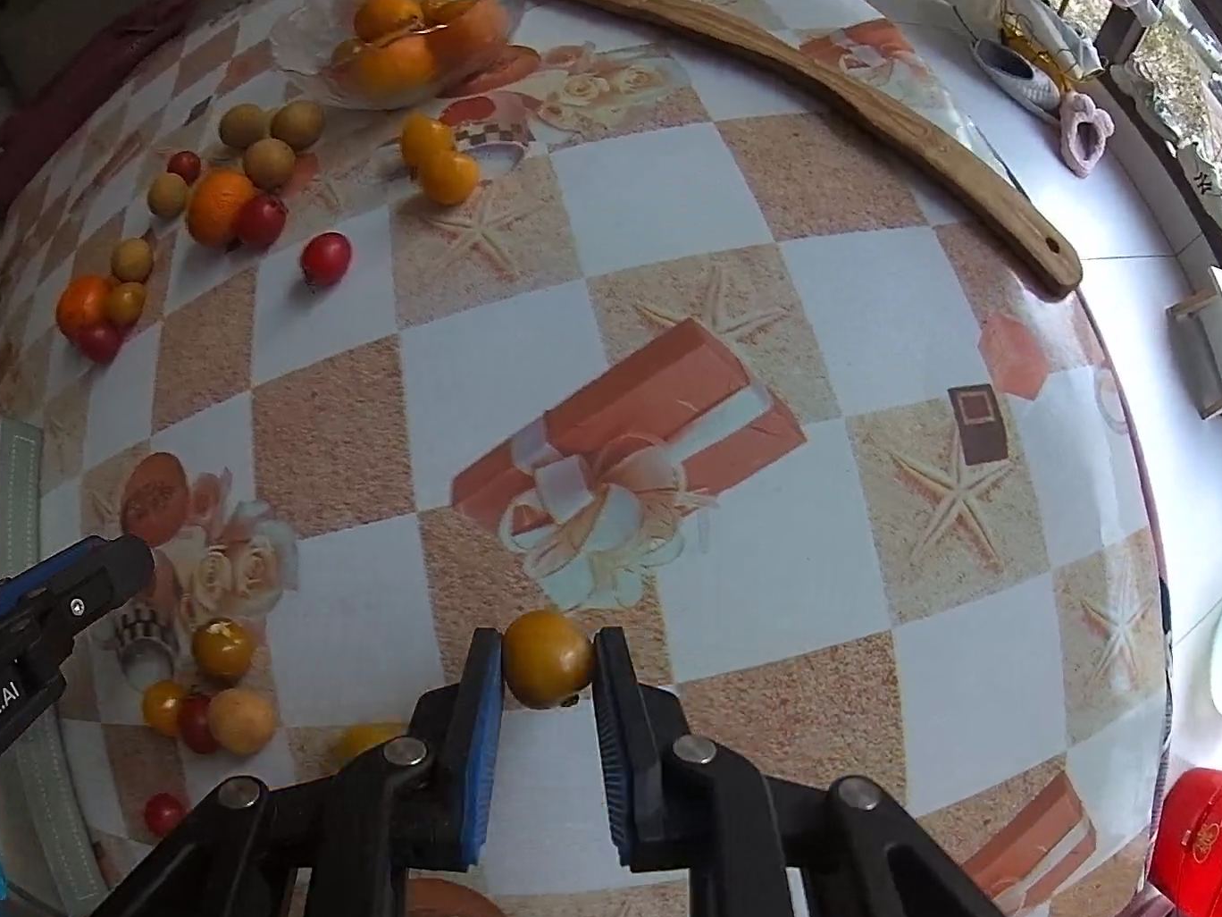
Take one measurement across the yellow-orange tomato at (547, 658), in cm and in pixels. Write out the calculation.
Physical size ≈ 2.2 cm
Opposite edges: (546, 610), (550, 709)
Apparent size = √((550 - 546)² + (709 - 610)²) = 99 px
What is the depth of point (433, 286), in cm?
17.8
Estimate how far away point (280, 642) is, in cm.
17.1
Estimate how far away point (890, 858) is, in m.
0.05
